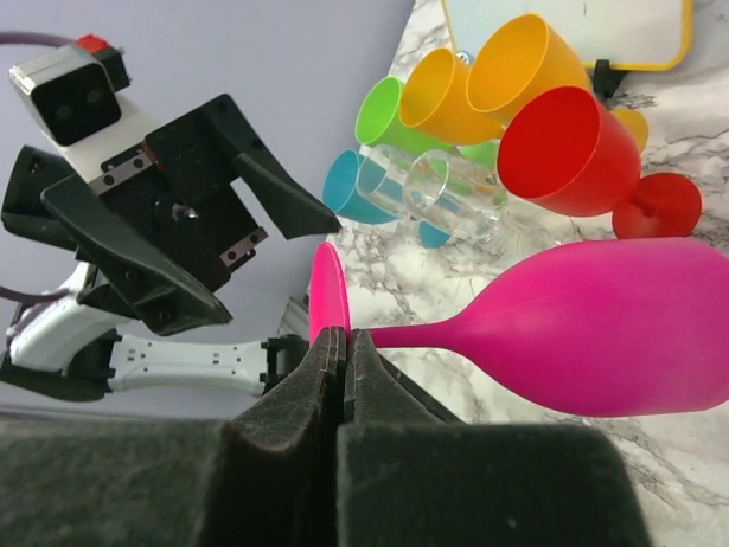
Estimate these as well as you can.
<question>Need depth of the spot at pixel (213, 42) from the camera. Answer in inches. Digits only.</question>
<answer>30.9</answer>
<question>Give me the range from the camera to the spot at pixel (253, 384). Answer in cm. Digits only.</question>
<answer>61.8</answer>
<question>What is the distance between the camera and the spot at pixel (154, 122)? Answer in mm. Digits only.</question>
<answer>295</answer>
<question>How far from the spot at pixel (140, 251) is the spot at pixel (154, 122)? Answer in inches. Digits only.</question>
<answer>4.0</answer>
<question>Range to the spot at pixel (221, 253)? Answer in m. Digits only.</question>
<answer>0.311</answer>
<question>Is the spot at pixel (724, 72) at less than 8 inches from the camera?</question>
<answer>no</answer>
